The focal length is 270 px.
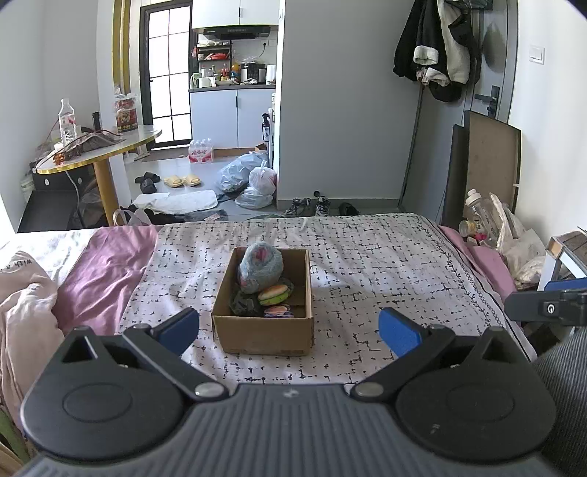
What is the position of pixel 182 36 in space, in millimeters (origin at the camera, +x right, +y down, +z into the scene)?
(-1256, -2443, 2314)

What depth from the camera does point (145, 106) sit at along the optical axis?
2.69m

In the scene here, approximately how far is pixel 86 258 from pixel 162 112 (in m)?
2.90

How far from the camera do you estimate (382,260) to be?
0.70 meters

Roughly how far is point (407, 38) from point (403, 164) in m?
0.92

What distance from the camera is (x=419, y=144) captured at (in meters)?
1.64

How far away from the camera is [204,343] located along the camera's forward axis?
46.9cm

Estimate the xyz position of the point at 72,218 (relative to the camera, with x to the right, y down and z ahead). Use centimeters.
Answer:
(-110.6, -13.7, 106.2)

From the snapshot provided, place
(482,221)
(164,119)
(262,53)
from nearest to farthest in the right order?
(482,221)
(262,53)
(164,119)

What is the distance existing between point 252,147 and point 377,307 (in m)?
2.58

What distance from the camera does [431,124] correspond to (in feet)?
4.84

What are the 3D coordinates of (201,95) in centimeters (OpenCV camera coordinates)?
(-89.1, -152.9, 238.1)

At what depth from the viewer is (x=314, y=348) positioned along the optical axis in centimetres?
47.2

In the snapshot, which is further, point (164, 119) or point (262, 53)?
point (164, 119)

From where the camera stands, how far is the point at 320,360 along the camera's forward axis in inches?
17.71

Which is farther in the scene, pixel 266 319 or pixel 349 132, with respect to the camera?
pixel 349 132

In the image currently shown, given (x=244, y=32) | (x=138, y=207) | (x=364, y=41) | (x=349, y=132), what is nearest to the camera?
(x=364, y=41)

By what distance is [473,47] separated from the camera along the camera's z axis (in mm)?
861

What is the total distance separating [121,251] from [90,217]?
0.90 m

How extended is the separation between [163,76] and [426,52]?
2899 mm

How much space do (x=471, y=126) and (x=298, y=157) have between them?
1.13 m

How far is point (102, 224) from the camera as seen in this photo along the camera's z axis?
1.37 metres

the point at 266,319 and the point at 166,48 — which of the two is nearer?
the point at 266,319
